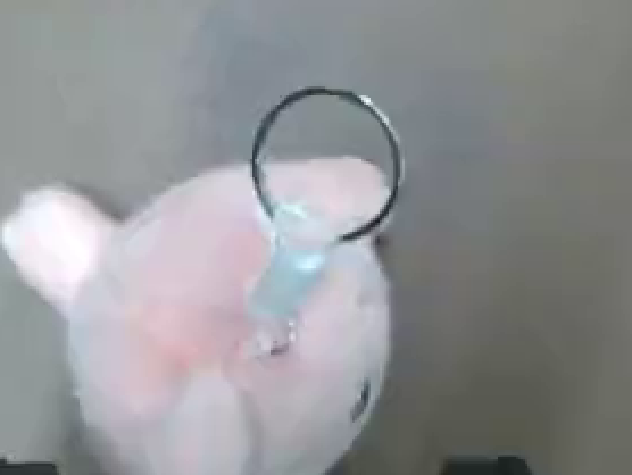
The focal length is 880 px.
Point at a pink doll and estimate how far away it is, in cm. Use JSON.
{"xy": [212, 421], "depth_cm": 15.6}
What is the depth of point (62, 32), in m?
0.25
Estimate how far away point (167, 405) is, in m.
0.16
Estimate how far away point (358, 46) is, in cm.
25.1
